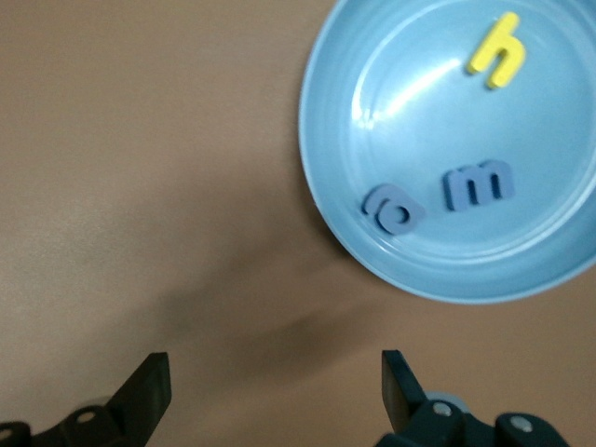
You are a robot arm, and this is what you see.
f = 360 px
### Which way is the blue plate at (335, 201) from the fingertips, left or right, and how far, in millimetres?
31 to the right

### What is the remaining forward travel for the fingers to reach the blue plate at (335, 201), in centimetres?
4.6

